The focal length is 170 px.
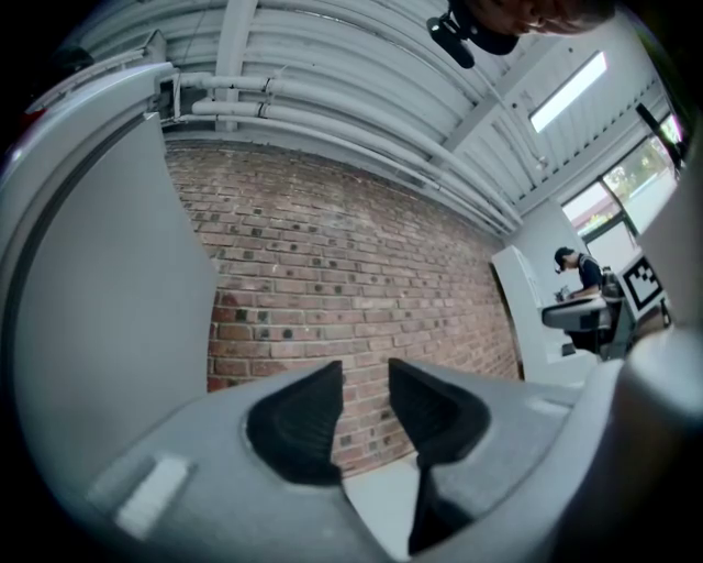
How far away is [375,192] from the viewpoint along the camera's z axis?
1.083 meters

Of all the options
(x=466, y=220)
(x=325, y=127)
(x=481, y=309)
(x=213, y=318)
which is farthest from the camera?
(x=466, y=220)

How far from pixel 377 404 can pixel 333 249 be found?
675 millimetres

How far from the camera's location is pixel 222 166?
2.159 feet

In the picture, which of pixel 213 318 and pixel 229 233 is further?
pixel 229 233

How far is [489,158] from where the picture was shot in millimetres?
1347

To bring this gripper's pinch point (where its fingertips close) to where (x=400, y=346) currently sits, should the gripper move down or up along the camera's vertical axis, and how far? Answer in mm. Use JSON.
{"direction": "down", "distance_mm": 252}

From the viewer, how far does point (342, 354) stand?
57.5 centimetres

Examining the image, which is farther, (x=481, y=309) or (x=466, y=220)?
(x=466, y=220)

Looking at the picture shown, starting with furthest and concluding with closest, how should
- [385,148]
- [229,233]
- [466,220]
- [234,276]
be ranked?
[466,220] → [385,148] → [229,233] → [234,276]

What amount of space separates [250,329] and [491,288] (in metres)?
1.793

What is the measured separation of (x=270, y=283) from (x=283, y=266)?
8.5 centimetres

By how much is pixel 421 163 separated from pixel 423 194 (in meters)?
0.375

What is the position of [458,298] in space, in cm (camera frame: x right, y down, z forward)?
(65.8, 14.0, 100.7)

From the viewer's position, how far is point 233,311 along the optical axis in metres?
0.475

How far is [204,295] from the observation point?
0.344 metres

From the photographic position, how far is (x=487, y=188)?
4.303 feet

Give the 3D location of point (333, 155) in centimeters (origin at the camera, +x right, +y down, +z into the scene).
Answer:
(-19.8, -91.7, 107.5)

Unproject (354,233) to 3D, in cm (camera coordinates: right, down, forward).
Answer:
(-2.8, -22.7, 83.9)

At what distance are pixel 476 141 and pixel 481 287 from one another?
4.841 feet

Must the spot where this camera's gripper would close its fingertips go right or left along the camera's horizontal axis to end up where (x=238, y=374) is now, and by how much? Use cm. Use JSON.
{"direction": "left", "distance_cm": 38.5}

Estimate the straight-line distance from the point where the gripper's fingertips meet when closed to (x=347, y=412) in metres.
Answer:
0.573

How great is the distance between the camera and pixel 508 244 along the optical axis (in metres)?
2.150

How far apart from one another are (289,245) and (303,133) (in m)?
0.768

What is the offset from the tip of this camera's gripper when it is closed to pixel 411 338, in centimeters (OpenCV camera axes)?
(23.3, 22.9, 62.0)

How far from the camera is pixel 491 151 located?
1.258 meters

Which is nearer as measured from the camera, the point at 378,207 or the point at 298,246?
the point at 298,246
